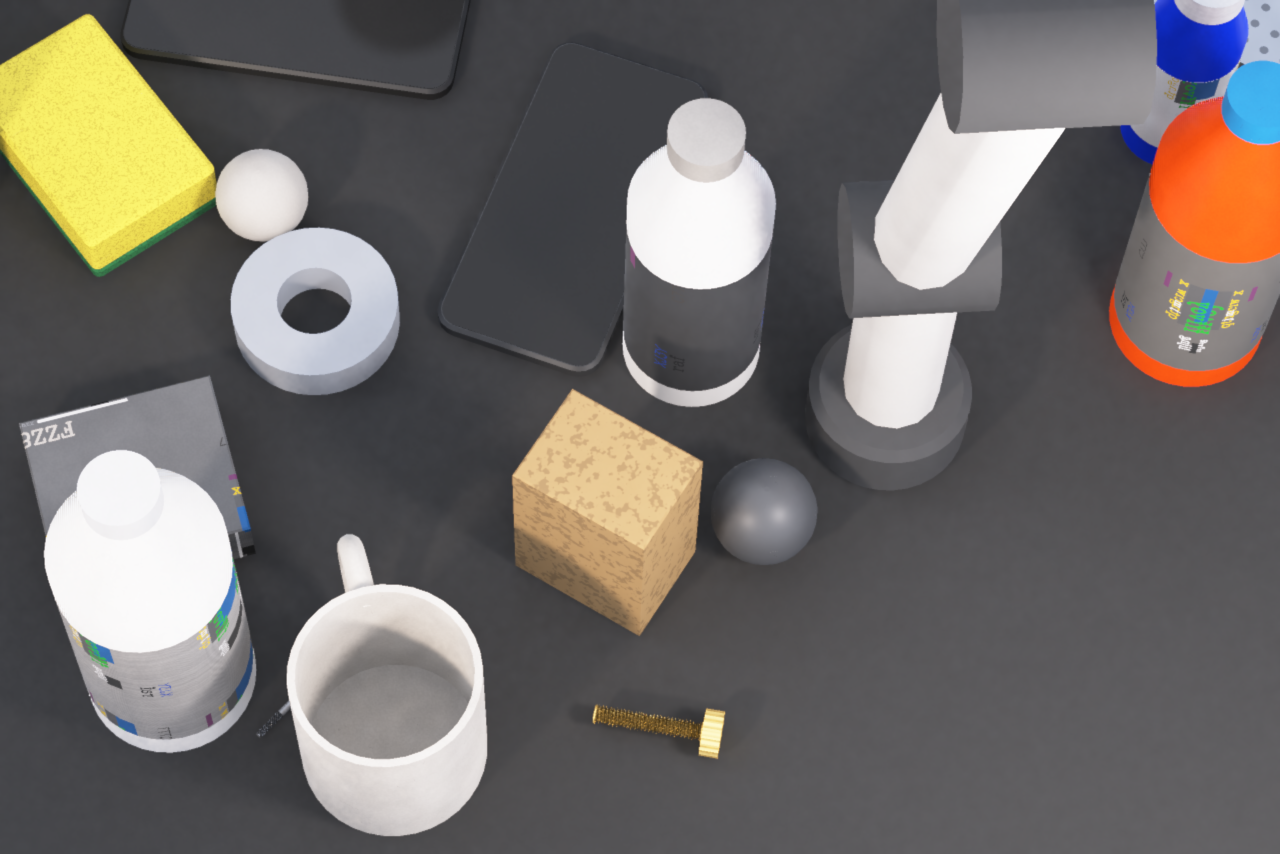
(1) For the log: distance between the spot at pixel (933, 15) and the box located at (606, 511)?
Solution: Straight line: 0.34 m.
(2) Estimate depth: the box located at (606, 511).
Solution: Somewhere near 1.31 m.
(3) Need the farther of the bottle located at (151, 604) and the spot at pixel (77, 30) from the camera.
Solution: My answer is the spot at pixel (77, 30).
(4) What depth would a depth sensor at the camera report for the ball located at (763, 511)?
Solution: Depth: 1.37 m.
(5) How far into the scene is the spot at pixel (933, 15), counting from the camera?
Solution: Estimated at 1.52 m.
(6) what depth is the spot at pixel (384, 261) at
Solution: The depth is 1.44 m.
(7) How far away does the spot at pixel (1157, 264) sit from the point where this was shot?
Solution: Estimated at 1.37 m.
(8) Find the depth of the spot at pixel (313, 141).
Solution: I'd say 1.49 m.
